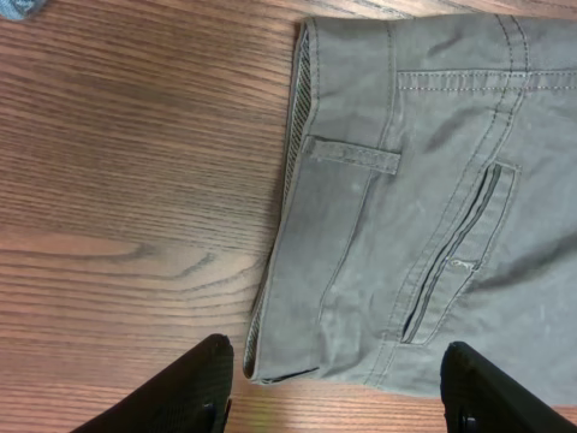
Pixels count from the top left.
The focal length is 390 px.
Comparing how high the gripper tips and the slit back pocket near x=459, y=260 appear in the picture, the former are lower.
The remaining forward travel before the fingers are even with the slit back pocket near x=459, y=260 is 15cm.
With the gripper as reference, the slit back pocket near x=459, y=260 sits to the right.
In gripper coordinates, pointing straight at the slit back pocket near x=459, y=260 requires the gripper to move down.
